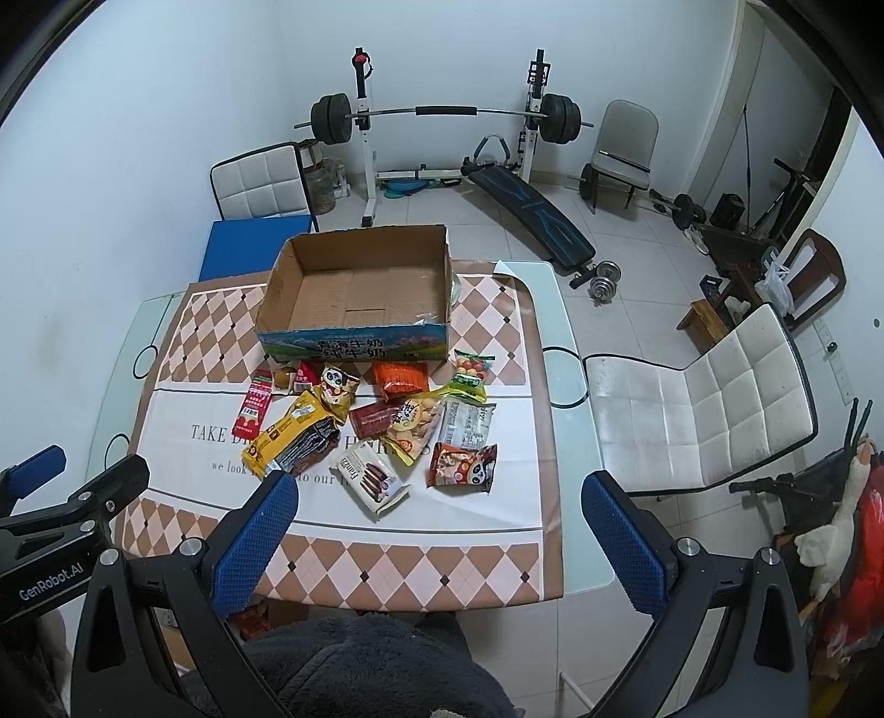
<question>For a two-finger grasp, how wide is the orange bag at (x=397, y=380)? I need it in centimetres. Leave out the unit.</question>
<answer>5.6</answer>
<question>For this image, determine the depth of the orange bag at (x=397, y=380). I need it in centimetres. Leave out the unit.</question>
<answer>54.5</answer>
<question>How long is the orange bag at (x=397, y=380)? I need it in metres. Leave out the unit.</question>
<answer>0.088</answer>
